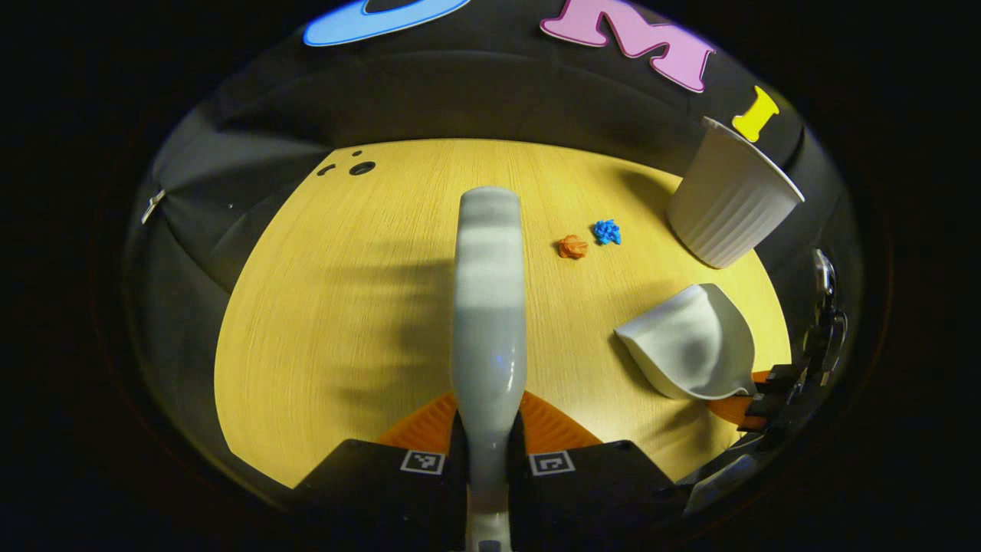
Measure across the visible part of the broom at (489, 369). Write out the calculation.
Actual span ≈ 3.2 cm
Edge pixels: (451, 369), (526, 369)
Span in the image = 526 − 451 = 75 px
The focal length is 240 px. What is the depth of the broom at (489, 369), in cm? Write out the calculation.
Distance from the camera = focal length × actual span ÷ span in the image = 240 × 3.2 ÷ 75 = 10.2 cm
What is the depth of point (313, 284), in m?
0.240
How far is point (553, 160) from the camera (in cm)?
43.7
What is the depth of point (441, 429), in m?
0.087
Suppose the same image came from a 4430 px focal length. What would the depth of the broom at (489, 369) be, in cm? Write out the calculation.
Distance from the camera = focal length × actual span ÷ span in the image = 4430 × 3.2 ÷ 75 = 189.0 cm
